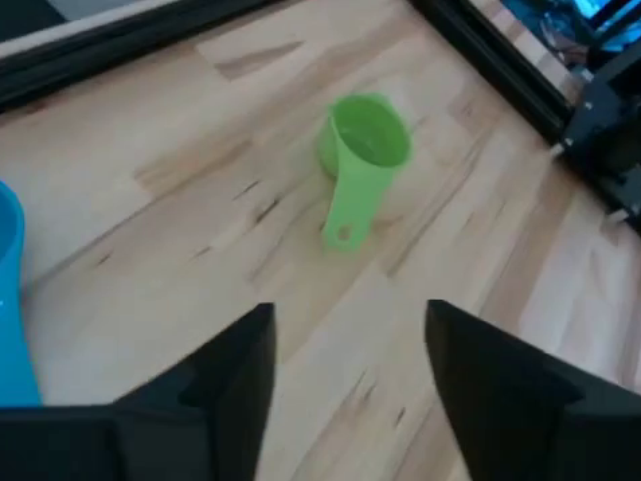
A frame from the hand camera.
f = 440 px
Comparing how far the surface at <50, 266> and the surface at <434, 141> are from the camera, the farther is the surface at <434, 141>.
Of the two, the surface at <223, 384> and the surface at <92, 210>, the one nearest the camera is the surface at <223, 384>.
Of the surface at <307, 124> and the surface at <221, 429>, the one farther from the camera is the surface at <307, 124>.
